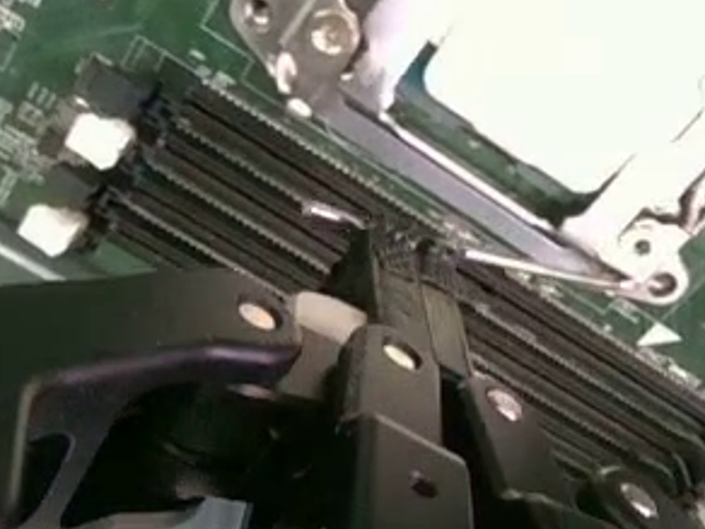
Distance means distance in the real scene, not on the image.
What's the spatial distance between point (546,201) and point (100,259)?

88 mm.

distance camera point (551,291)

193 mm.

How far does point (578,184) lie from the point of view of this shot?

174 mm.

